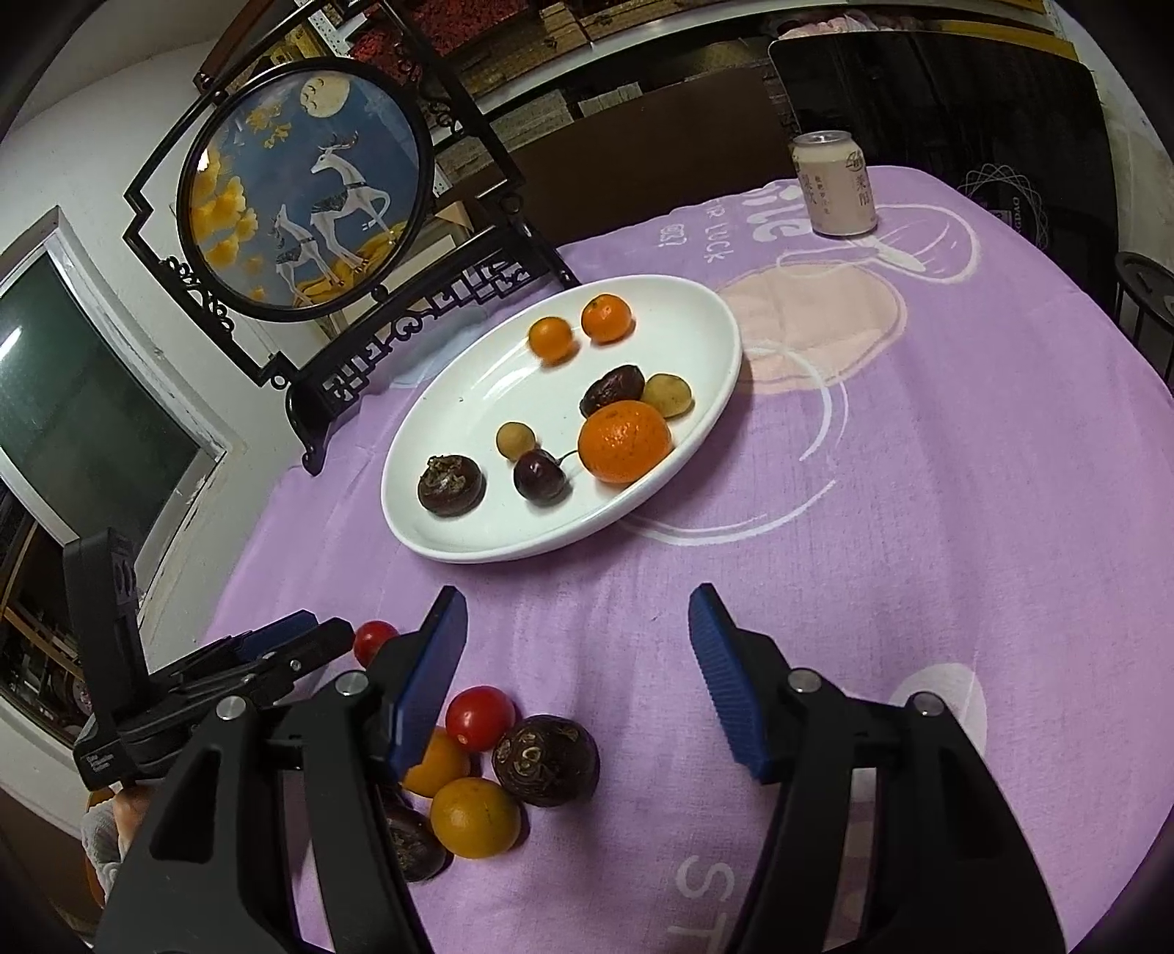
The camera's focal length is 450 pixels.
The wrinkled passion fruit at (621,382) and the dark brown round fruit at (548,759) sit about 18.6 cm from each other.
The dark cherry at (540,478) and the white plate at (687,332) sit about 14.4 cm from each other.
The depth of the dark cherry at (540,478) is 23.6 cm.
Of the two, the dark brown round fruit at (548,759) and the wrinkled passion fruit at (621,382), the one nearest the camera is the dark brown round fruit.
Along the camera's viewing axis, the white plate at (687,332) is 28.7 cm out.
